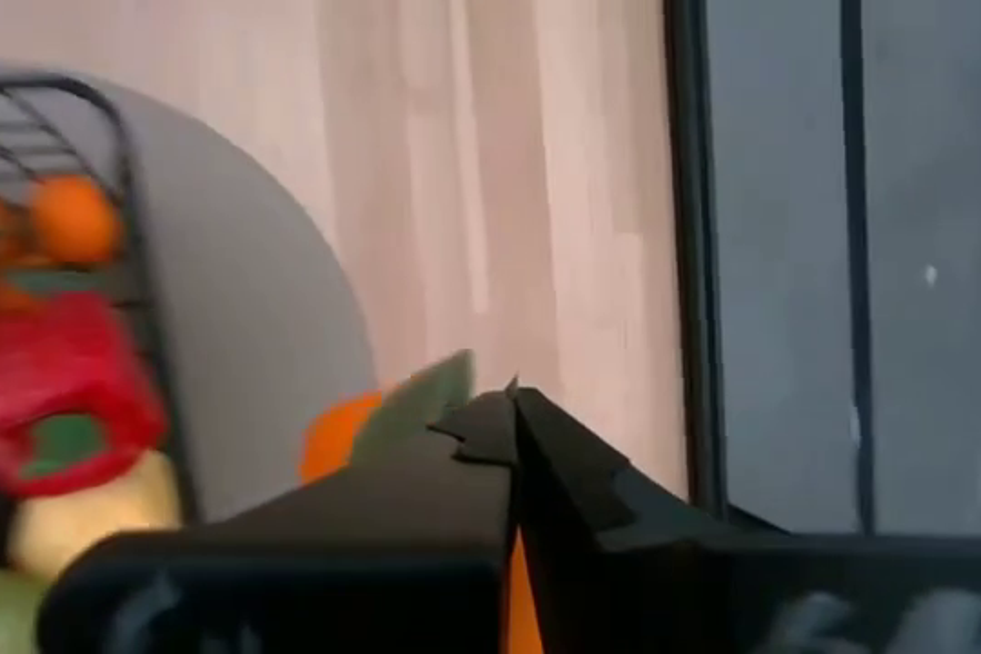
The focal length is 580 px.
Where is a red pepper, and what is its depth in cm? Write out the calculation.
Location: (42, 364)
Opposite edges: (25, 313), (80, 490)
Span in pixels = sqrt((80 - 25)^2 + (490 - 313)^2) = 185 px
Actual span ≈ 7.8 cm
Depth = focal length * actual span / span in pixels = 580 * 7.8 / 185 = 24.5 cm
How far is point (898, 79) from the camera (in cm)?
151.3
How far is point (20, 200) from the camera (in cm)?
29.7
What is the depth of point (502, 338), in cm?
37.7
